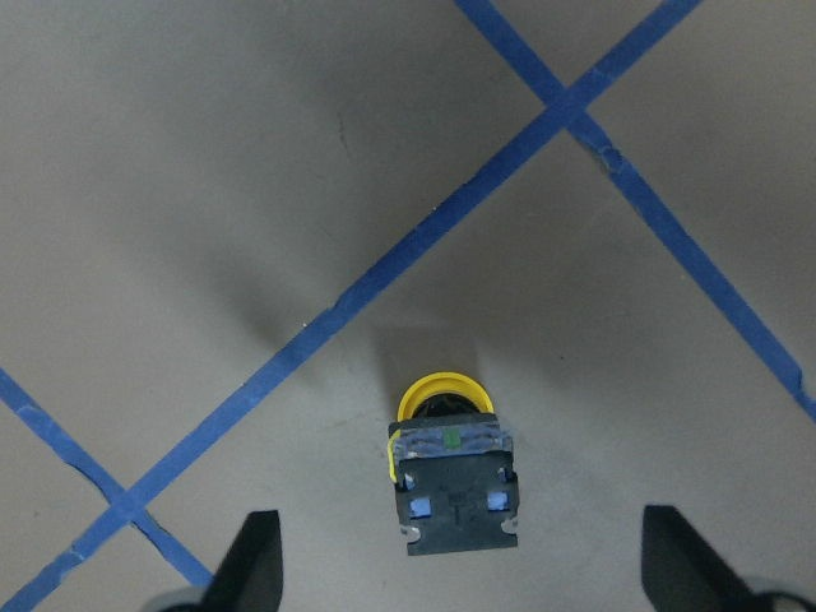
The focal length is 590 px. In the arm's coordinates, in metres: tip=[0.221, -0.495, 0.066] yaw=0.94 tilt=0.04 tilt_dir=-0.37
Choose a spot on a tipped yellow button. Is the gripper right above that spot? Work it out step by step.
Tipped yellow button: at (449, 466)
Spot straight below the gripper: (453, 500)
Offset right in the picture ≈ -0.001 m
Offset up in the picture ≈ 0.012 m
Picture right, in the arm's axes = (cos(yaw), sin(yaw)) = (cos(0.94), sin(0.94)) = (0.590, 0.808)
Picture up, in the arm's axes = (-sin(yaw), cos(yaw)) = (-0.808, 0.590)
Move = offset right × picture right + offset up × picture up = -0.001 × (0.590, 0.808) + 0.012 × (-0.808, 0.590) = (-0.010, 0.006) m
Goal = tip + move = (0.221, -0.495) + (-0.010, 0.006) = (0.211, -0.489) m
Distance to move = √((-0.010)² + 0.006²) = 0.012 m
Lined up (within 0.02 m)? 0.012 < 0.02, so yes
